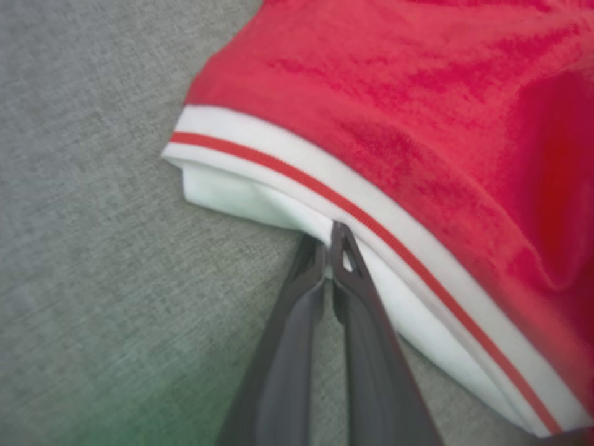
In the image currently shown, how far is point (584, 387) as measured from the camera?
0.316 feet

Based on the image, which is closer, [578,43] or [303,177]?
[303,177]

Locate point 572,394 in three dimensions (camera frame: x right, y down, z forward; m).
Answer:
(0.095, 0.060, 0.096)

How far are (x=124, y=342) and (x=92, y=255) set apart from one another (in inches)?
0.94

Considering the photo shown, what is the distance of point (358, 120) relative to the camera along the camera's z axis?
0.095 m

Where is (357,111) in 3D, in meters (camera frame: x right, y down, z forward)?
(0.020, -0.036, 0.096)

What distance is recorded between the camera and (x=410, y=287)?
0.307 feet

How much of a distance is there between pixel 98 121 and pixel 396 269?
9.8 cm

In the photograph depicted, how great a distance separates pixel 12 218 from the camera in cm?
7.9

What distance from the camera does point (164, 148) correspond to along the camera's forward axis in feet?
0.297

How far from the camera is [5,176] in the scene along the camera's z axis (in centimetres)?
8.0

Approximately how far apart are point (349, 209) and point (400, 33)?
0.074 metres

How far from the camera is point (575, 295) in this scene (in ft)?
0.329

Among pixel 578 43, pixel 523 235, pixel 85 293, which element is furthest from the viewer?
pixel 578 43

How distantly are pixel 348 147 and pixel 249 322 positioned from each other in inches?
2.36

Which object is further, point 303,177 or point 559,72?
point 559,72

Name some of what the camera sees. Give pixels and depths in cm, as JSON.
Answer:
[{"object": "garment", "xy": [416, 93], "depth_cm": 10.7}]

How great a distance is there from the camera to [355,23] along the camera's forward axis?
0.105 meters
